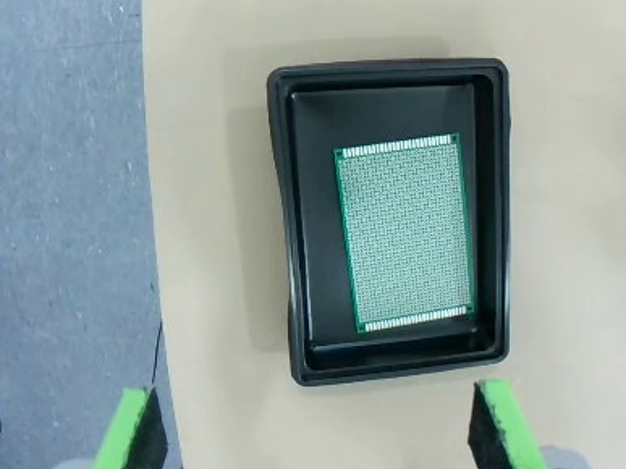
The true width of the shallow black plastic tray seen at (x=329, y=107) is 13.2 cm.
